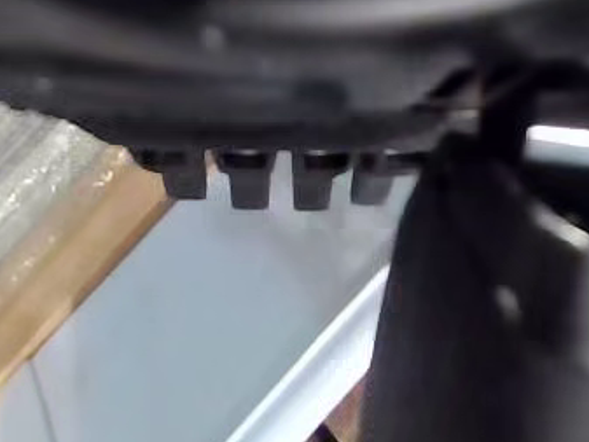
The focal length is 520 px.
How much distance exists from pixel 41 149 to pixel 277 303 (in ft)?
1.71

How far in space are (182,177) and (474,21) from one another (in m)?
0.09

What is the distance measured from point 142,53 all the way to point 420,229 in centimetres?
3.5

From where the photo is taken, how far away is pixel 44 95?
0.06 m

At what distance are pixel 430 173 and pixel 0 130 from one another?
74.2 cm

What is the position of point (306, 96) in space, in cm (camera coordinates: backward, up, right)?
(-5.6, 1.3, 0.1)

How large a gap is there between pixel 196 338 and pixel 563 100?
0.34m

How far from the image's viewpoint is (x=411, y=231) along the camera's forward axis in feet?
0.20

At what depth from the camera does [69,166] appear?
655 mm

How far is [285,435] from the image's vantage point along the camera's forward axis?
0.29 metres

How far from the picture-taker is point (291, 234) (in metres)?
0.35

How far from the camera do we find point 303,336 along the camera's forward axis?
0.993 ft

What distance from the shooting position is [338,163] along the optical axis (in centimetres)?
12.4

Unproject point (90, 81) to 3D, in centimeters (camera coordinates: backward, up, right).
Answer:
(-5.3, 1.4, -2.1)

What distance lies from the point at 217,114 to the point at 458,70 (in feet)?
0.09

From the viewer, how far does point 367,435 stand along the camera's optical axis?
69mm

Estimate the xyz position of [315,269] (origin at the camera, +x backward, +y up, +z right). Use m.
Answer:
(-0.319, -0.030, 0.013)

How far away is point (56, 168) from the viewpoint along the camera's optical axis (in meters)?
0.67
